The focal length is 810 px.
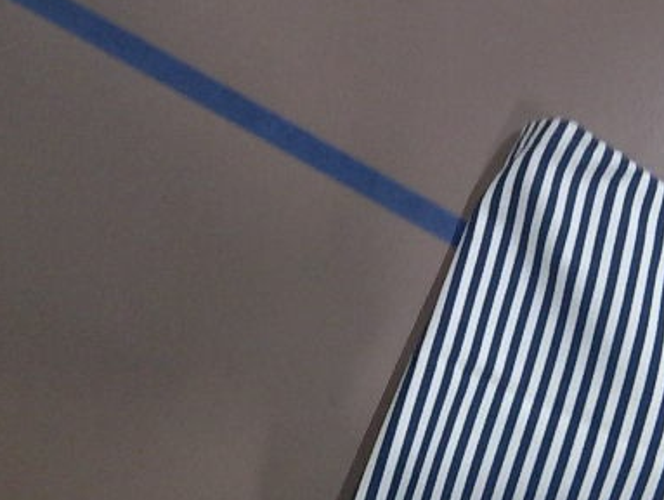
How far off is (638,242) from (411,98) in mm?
92

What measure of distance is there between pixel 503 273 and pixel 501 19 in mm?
94

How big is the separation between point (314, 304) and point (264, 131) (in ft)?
0.196

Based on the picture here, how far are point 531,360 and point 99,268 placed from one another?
0.454ft

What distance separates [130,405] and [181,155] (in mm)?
80

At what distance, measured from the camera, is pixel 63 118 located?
0.264 m

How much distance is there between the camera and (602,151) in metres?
0.272

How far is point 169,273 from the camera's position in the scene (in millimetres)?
255

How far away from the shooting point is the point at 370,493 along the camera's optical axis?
0.794 ft

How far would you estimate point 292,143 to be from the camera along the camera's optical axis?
0.270 meters

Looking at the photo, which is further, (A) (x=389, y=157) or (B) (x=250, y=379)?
(A) (x=389, y=157)

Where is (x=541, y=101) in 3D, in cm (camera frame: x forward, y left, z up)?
(28.3, -7.4, 5.3)

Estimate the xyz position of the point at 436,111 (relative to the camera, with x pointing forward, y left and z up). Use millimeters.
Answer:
(278, -36, 47)

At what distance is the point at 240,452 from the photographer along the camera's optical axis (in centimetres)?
24.4

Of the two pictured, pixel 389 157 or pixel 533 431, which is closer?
pixel 533 431

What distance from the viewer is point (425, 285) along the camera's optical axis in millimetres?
263

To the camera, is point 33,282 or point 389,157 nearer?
point 33,282

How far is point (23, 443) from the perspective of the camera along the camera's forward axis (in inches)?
9.40

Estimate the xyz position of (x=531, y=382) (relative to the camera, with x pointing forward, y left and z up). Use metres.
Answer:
(0.254, -0.064, -0.043)

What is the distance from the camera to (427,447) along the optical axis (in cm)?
24.7

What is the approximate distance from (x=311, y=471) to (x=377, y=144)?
108mm
